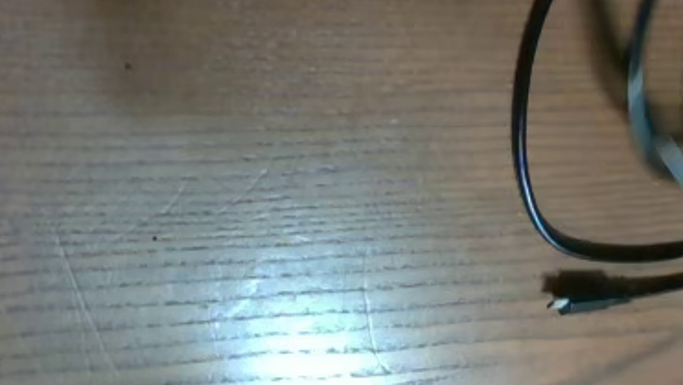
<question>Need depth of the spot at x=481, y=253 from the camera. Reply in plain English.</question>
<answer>Measured from the camera, the spot at x=481, y=253 is 21.0 cm away.</answer>
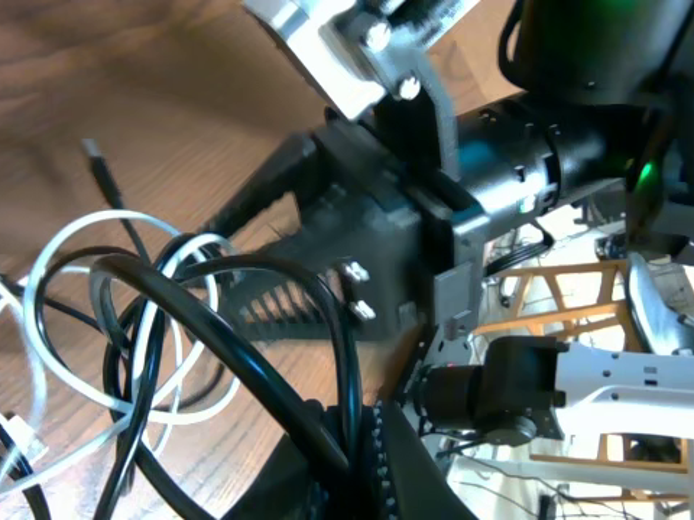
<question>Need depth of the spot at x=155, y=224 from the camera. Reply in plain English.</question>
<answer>Measured from the camera, the spot at x=155, y=224 is 33.6 cm away.</answer>
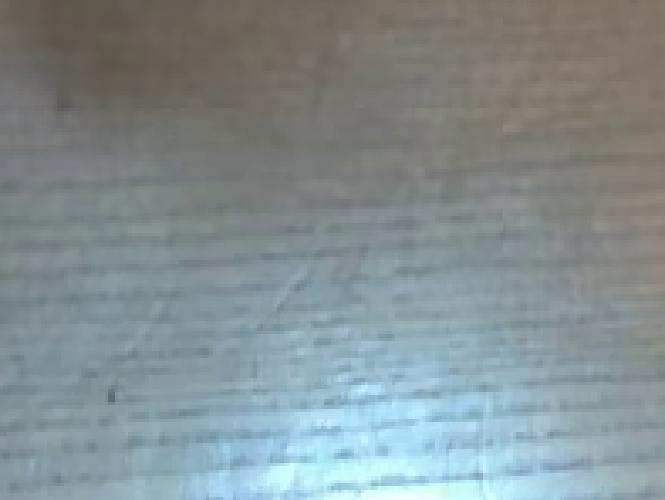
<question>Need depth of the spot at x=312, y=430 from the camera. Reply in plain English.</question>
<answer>Measured from the camera, the spot at x=312, y=430 is 20.9 cm away.</answer>
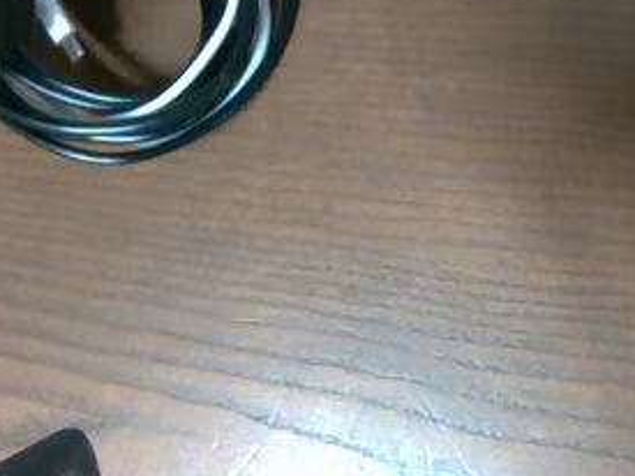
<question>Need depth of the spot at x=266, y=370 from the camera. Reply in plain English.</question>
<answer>Measured from the camera, the spot at x=266, y=370 is 24.4 cm away.</answer>
